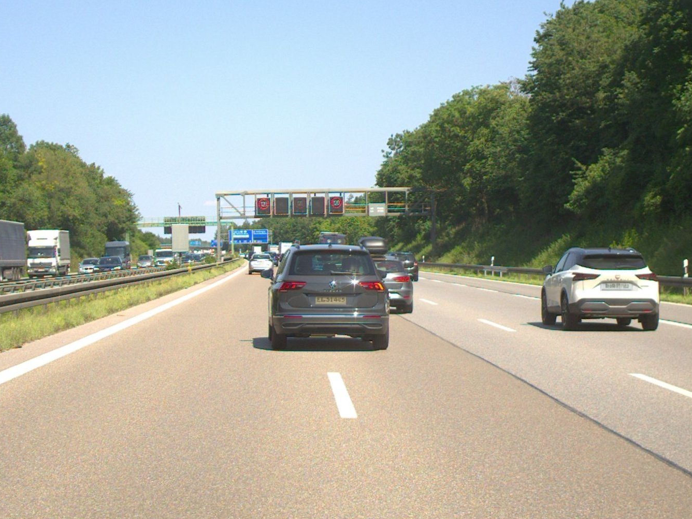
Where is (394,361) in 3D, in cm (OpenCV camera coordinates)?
(67, 137, 2406)

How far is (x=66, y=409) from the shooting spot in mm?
16518

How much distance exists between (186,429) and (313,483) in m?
3.56

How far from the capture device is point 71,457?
42.0 ft

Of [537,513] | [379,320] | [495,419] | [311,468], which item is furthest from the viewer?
[379,320]

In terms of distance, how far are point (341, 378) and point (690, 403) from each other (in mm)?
4528

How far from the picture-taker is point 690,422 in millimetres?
16035

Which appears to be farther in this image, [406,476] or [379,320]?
[379,320]

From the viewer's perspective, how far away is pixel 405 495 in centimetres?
1116

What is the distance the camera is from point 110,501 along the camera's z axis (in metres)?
10.6

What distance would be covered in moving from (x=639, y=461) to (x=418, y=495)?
96.2 inches

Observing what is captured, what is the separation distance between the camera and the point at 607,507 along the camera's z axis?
1063cm

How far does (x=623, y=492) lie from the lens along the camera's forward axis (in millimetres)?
11345

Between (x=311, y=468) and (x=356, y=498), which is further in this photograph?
(x=311, y=468)

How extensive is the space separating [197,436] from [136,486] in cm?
303

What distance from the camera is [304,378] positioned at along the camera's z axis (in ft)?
68.6

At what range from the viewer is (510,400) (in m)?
18.4

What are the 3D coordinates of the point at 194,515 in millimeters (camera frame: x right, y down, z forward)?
(-869, 1461, 10166)

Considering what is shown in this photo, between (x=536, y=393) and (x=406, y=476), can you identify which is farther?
(x=536, y=393)

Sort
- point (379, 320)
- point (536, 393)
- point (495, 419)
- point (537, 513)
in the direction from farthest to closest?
point (379, 320), point (536, 393), point (495, 419), point (537, 513)

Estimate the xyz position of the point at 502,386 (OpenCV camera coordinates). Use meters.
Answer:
(1.74, 1.41, 19.85)

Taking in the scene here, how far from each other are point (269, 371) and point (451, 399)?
4278 mm

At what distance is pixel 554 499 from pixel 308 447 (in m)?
3.26
